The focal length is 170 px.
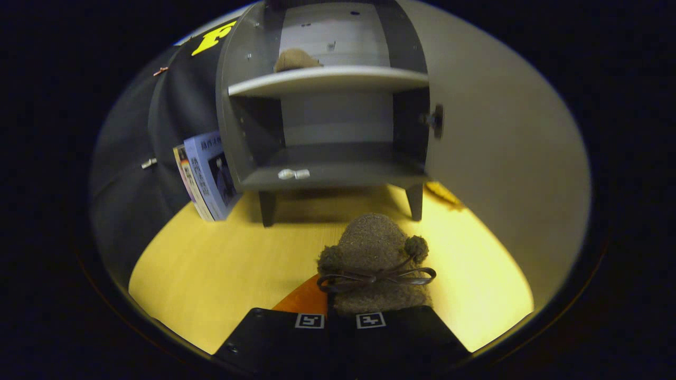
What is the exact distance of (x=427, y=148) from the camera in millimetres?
256

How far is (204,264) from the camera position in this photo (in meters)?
0.248

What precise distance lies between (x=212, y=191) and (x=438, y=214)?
0.558 m

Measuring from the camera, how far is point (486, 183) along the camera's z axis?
135 millimetres

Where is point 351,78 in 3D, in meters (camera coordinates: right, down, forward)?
(0.016, -0.223, 0.220)

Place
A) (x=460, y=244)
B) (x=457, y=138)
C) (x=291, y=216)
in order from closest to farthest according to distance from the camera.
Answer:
(x=457, y=138)
(x=460, y=244)
(x=291, y=216)

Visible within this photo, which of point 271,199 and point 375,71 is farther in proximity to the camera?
point 271,199

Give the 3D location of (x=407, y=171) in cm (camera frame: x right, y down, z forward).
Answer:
(11.9, -5.3, 29.2)

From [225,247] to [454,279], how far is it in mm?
449

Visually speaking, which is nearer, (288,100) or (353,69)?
(353,69)

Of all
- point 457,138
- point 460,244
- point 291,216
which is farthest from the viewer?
point 291,216

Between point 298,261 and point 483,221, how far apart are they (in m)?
0.284

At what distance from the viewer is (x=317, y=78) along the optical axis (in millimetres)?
210

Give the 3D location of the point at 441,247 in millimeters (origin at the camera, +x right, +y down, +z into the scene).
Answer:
(191, 111, 280)

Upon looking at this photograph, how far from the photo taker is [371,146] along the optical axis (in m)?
0.449

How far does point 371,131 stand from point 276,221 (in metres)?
0.401

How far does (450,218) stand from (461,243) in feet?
0.288

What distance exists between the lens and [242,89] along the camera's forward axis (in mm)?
189

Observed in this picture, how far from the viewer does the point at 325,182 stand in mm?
281

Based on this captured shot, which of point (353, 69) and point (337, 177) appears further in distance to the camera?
point (337, 177)

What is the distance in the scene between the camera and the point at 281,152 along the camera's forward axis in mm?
457

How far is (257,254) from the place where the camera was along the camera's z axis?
289mm

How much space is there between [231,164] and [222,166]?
183mm
